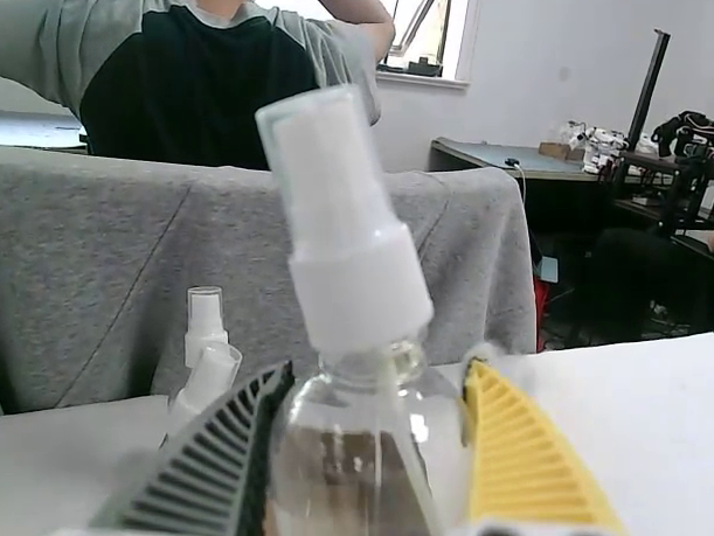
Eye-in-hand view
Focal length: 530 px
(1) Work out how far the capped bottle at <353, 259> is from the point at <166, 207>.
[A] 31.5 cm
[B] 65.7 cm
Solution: [A]
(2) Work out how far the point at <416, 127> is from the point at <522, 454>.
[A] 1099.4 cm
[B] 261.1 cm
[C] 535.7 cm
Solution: [B]
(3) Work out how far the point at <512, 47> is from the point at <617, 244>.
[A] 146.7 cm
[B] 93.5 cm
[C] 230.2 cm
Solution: [A]
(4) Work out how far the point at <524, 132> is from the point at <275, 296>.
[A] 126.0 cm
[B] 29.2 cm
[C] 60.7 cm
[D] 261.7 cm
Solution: [D]
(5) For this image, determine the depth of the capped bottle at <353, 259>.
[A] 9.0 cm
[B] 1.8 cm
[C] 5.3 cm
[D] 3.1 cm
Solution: [A]
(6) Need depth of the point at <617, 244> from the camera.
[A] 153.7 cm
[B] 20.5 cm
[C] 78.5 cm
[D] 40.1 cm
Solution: [A]
